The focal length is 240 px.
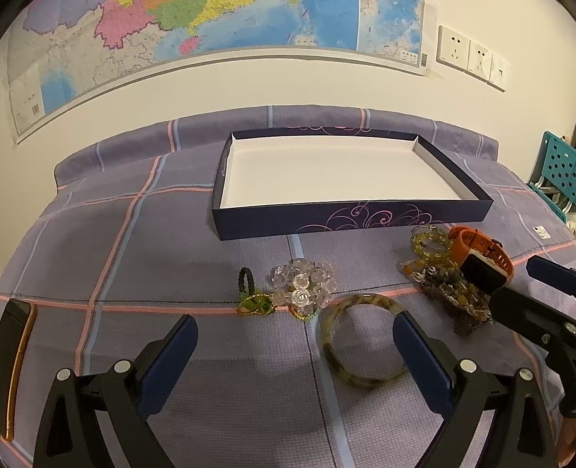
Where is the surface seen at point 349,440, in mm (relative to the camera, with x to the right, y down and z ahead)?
(31, 106, 87)

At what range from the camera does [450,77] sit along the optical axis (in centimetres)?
34.0

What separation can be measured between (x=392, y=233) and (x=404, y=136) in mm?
228

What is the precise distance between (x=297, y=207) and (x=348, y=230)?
0.054 metres

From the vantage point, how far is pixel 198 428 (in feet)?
0.298

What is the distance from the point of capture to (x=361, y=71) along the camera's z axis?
0.346 metres

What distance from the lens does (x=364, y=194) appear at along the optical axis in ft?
0.804

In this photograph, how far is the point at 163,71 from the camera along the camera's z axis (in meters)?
0.301

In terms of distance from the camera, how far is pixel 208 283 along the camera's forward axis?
0.164 m

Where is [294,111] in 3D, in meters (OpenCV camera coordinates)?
(0.010, -0.211, 0.375)

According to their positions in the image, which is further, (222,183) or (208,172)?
(208,172)

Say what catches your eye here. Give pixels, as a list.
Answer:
- small black beaded ring (245, 278)

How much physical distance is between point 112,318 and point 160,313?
0.043 meters

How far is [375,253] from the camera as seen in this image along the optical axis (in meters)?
0.186

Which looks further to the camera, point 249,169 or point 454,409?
point 249,169

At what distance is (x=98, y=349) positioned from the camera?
11.6cm

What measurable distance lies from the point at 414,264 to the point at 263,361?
131 millimetres
